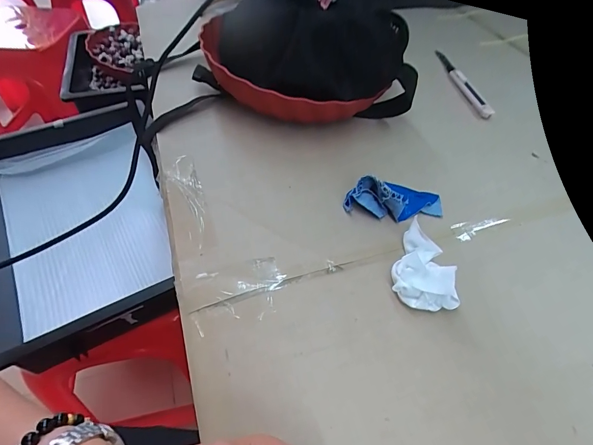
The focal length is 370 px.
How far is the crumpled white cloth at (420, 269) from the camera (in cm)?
29.2
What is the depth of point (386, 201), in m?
0.327
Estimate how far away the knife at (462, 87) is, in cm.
52.0
